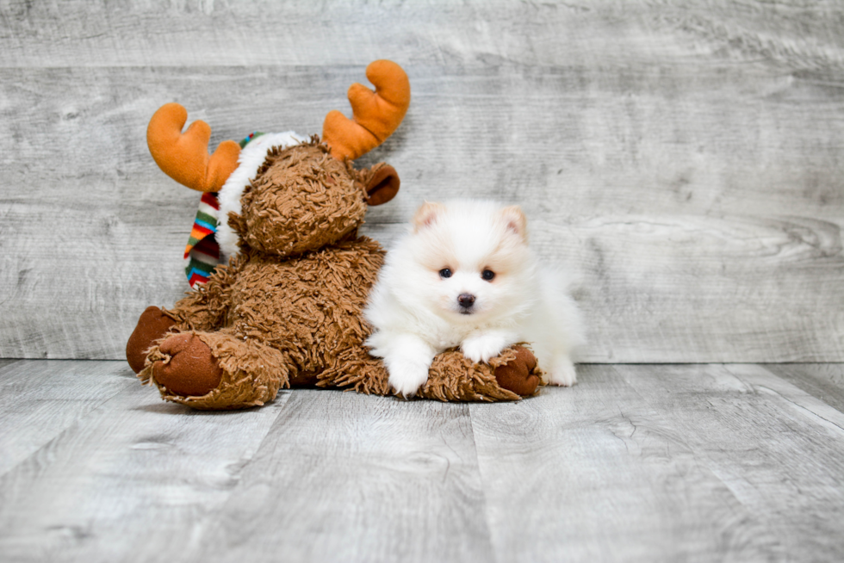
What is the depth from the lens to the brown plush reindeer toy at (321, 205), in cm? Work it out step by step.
Edges: (126, 355), (534, 355)
True span parallel to the image plane ≈ 31.0 cm
Span in pixels = 534 - 126 = 408 px
Focal length ≈ 810 px
Depth = focal length × true span / span in pixels = 810 × 31.0 / 408 = 61.5 cm
